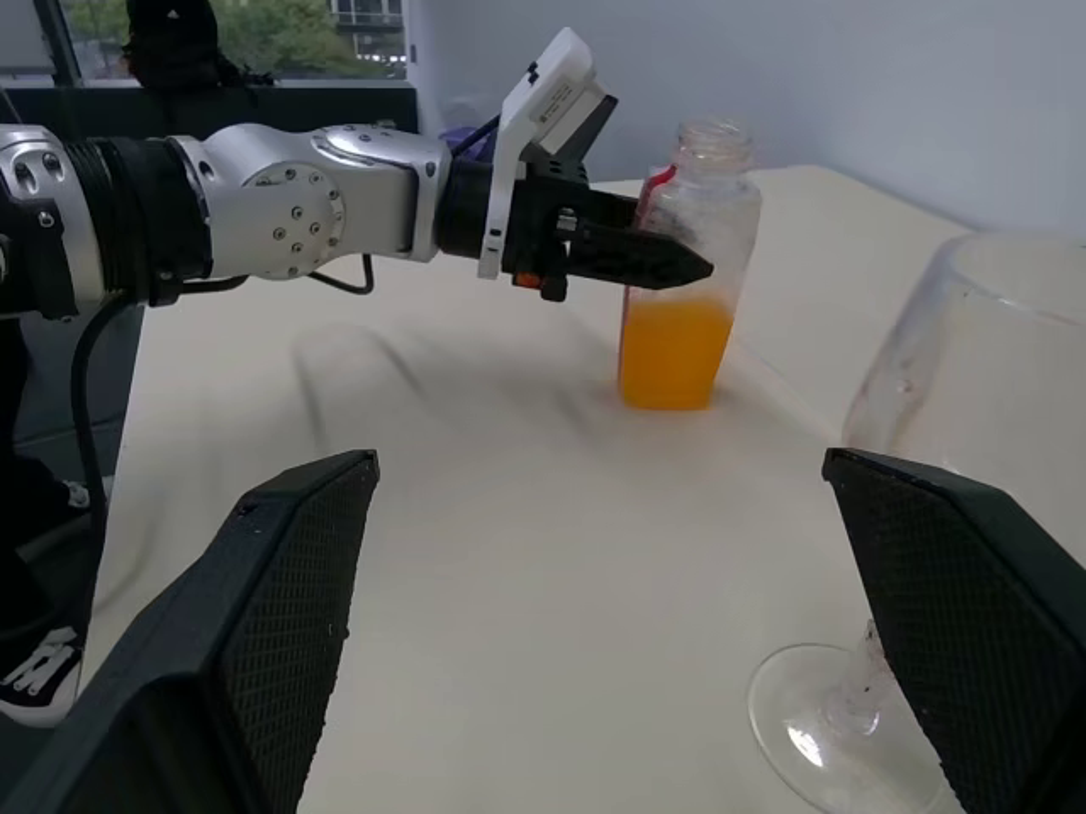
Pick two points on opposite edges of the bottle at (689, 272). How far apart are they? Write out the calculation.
Real size ≈ 16.0 cm
Endpoints: (668, 409), (713, 119)
Size in pixels = √((713 - 668)² + (409 - 119)²) = 293 px
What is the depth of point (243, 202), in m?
0.28
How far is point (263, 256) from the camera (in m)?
0.30
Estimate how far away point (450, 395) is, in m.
0.40
